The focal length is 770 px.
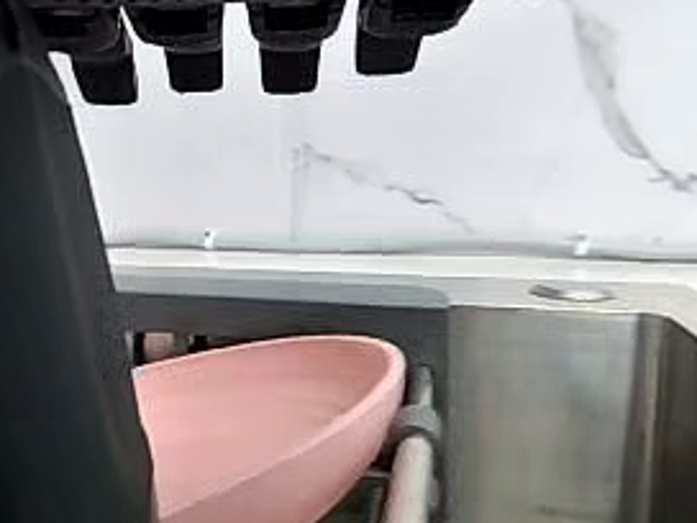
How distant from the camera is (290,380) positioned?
256mm

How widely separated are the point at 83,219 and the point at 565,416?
0.807 feet

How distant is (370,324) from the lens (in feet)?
0.964

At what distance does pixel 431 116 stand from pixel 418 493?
313 mm

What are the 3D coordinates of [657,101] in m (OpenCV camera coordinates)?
(0.158, -0.084, 0.429)

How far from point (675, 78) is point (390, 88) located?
144 millimetres

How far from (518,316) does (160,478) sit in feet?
0.449

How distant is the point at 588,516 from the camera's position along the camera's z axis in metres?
0.279

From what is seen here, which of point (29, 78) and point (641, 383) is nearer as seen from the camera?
point (29, 78)

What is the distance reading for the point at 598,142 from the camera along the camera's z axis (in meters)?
0.434

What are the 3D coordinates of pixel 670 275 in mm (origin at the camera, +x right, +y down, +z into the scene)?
(161, 7, 425)

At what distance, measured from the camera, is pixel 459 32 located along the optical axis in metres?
0.434

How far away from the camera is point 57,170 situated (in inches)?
2.35

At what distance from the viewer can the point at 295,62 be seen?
0.228 m

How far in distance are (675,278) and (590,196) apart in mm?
58

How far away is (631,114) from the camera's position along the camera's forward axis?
431 mm

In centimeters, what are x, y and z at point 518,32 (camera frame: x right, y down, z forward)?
(9.0, -12.3, 43.1)

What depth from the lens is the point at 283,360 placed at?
0.867ft

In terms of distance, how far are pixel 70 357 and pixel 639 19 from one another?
42.5cm
